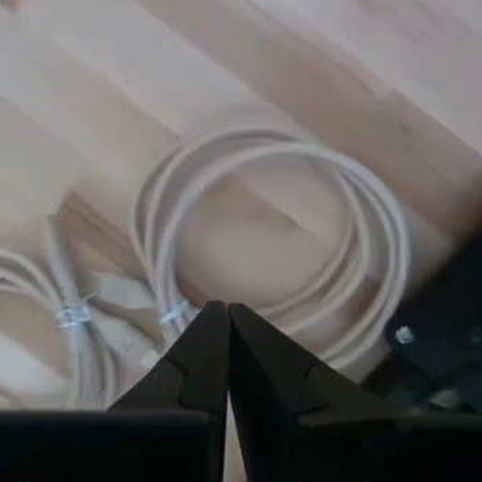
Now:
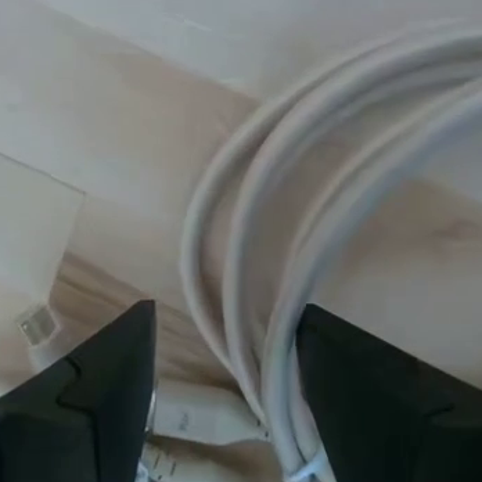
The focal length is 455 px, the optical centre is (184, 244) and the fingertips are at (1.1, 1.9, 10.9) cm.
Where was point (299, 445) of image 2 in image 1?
[169, 307]
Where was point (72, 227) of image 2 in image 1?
[75, 179]
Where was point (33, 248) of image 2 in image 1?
[54, 185]
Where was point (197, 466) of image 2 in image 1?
[115, 322]
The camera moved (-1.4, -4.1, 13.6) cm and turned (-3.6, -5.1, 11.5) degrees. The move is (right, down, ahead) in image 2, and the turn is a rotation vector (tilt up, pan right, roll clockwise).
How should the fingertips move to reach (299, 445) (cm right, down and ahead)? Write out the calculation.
In image 1: (169, 307)
Lens distortion: small
Without the rotation = (169, 307) rotated by (3.6, 5.1, -11.5) degrees = (219, 276)
Shift in y = 276 - 445 = -169 px
Pixels from centre = 276 - 244 = 32 px
Depth = (focal length × move down - pixels from centre × move ahead) / shift = (455 × (-4.1) - 32 × 13.6) / (-169) = (-1865.5 - 435.2) / (-169) = -2300.7 / (-169) = 13.6 cm
Right of the camera = (x - centre x) × depth / focal length = (299 - 184) × 13.6 / 455 = 3.4 cm
Down from the camera = (y - centre y) × depth / focal length = (445 - 244) × 13.6 / 455 = 6.0 cm
From the fingertips = (right, down, depth) - fingertips = (3.4, 6.0, 13.6) - (1.1, 1.9, 10.9) = (2.3, 4.1, 2.7) cm
Between the fingers? no
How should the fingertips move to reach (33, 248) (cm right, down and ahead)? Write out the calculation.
In image 1: (54, 185)
Lens distortion: small
Without the rotation = (54, 185) rotated by (3.6, 5.1, -11.5) degrees = (84, 180)
Shift in y = 180 - 248 = -68 px
Pixels from centre = 180 - 244 = -64 px
Depth = (focal length × move down - pixels from centre × move ahead) / shift = (455 × (-4.1) - (-64) × 13.6) / (-68) = (-1865.5 - (-870.4)) / (-68) = -995.1 / (-68) = 14.6 cm
Right of the camera = (x - centre x) × depth / focal length = (33 - 184) × 14.6 / 455 = -4.8 cm
Down from the camera = (y - centre y) × depth / focal length = (248 - 244) × 14.6 / 455 = 0.1 cm
From the fingertips = (right, down, depth) - fingertips = (-4.8, 0.1, 14.6) - (1.1, 1.9, 10.9) = (-5.9, -1.8, 3.7) cm
Between the fingers? no
